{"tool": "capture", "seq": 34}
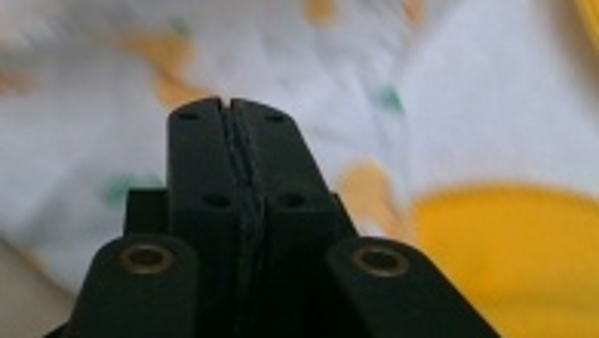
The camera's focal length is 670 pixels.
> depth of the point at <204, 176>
It's roughly 8.1 cm from the lens.
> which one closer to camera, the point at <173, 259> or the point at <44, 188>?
The point at <173, 259> is closer.
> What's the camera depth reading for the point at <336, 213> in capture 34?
Its depth is about 7.9 cm.
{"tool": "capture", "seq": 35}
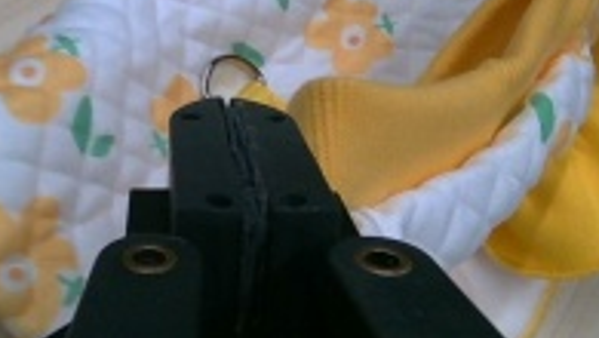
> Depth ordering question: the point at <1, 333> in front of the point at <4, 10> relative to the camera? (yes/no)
yes
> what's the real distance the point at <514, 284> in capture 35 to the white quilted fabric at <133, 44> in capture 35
It's about 13.6 cm.
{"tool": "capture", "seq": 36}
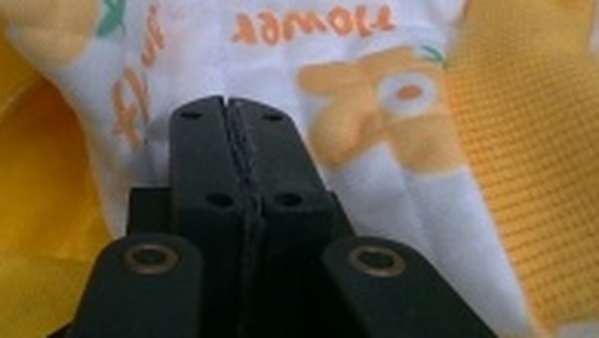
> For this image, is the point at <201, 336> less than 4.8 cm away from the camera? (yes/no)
no
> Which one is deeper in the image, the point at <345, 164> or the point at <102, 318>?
Probably the point at <345, 164>.
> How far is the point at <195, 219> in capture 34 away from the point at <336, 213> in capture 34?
The distance is about 1.6 cm.
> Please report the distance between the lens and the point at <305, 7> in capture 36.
About 10.7 cm.
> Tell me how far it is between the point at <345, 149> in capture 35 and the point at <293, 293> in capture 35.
Just about 5.3 cm.
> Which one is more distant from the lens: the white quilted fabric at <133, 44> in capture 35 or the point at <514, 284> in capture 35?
It's the point at <514, 284> in capture 35.
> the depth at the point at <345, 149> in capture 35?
Close to 13.0 cm.
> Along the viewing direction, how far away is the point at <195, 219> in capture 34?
Its depth is about 7.6 cm.
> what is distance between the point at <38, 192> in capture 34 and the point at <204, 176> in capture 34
Close to 3.0 cm.
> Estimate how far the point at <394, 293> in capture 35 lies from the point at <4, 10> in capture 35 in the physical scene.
Estimated: 18.4 cm.
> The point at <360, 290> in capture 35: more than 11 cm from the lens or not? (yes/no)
no
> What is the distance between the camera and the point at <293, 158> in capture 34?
The depth is 8.8 cm.
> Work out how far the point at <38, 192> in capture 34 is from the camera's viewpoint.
Somewhere near 9.4 cm.
